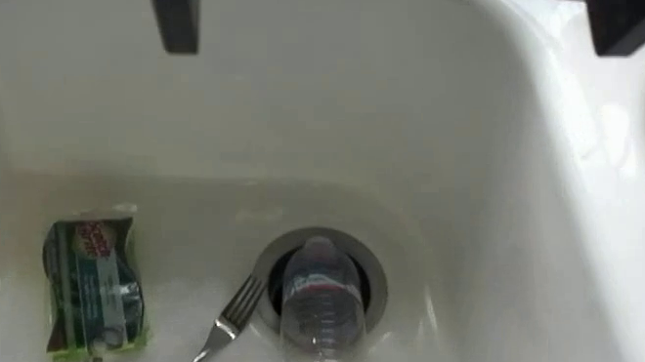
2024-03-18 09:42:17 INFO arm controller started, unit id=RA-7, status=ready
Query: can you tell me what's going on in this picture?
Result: a wrist or gripper camera looks down into a white sink holding a packaged scotch-brite sponge, a metal fork and a clear plastic bottle over the drain.
Query: Tell me the distance from the viewpoint to the wrapped green sponge packet seen at (95, 290). (in millimetres) Digits only.
Result: 391
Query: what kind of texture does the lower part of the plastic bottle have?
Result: ridged, with rings around it
Query: Camera-to-point at (410, 314) range in millimetres? Digits only.
Result: 412
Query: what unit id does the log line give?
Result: the unit id is RA-7.
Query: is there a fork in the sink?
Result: yes, there is
